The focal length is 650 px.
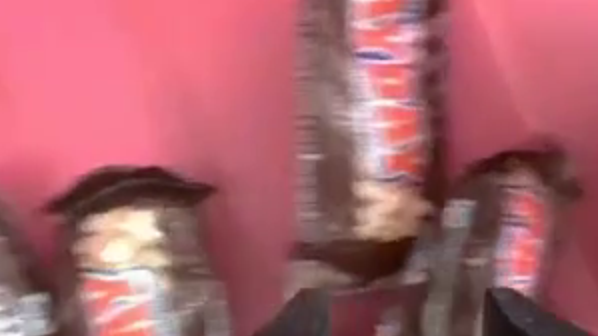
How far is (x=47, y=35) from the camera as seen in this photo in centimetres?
17.8

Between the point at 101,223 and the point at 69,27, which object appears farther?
the point at 69,27

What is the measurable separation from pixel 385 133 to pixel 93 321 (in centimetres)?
7.8

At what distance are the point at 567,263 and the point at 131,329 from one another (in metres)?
0.108

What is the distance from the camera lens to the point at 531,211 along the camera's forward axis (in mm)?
139

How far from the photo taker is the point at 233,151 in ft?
0.565

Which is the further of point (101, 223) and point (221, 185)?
point (221, 185)

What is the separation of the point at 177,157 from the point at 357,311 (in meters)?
0.061

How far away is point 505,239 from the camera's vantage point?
137mm

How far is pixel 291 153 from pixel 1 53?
3.12 inches

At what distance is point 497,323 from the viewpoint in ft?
0.320

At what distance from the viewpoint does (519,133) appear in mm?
168

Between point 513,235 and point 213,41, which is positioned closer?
point 513,235

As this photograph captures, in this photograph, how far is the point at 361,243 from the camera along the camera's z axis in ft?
0.495

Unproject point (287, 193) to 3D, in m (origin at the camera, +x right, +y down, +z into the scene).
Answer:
(-0.003, 0.007, 0.171)

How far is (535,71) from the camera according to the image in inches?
6.63

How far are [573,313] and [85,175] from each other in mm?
131

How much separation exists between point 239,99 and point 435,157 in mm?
54

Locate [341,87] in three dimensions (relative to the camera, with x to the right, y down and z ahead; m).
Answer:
(0.010, -0.018, 0.152)

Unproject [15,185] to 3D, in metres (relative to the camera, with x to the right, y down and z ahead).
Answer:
(-0.072, 0.005, 0.174)

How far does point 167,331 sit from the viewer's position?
0.144m
